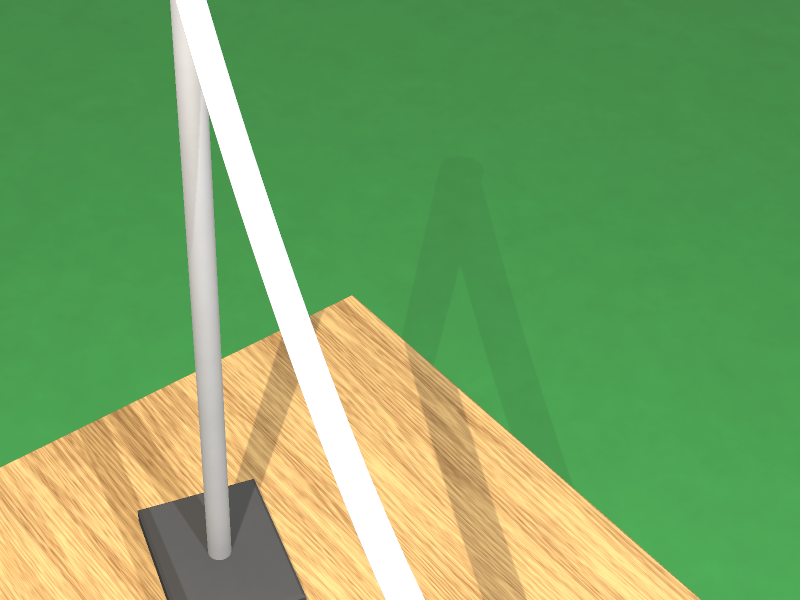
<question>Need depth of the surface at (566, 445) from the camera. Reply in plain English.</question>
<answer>It's about 2.09 m away.</answer>
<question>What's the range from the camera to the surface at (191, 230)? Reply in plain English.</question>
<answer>0.75 m, roughly.</answer>
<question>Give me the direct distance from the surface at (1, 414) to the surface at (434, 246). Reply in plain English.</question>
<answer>Looks like 0.76 m.</answer>
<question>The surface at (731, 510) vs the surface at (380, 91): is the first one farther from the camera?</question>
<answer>no</answer>
